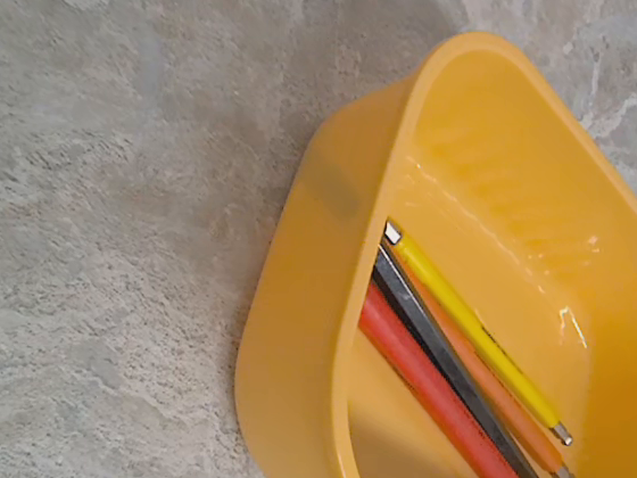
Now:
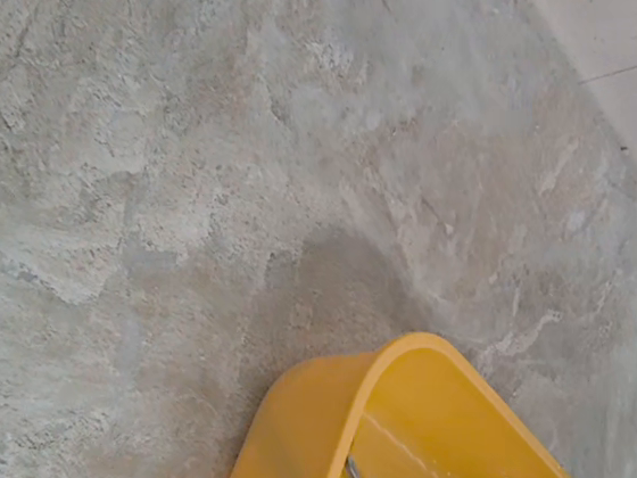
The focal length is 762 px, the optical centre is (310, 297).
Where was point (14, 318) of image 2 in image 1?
[12, 16]
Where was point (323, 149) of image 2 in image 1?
out of view
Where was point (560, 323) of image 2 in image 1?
out of view
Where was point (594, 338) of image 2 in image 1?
out of view
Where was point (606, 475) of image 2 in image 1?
out of view
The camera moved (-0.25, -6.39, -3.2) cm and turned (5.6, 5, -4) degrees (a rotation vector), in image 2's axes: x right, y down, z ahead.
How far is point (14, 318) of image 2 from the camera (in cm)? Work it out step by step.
In image 1: (12, 16)
Lens distortion: small, but non-square pixels can throw off triangulation
Depth ≈ 23.8 cm
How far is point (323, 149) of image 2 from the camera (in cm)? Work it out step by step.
In image 1: out of view, so can't triangulate
Depth ≈ 35.0 cm
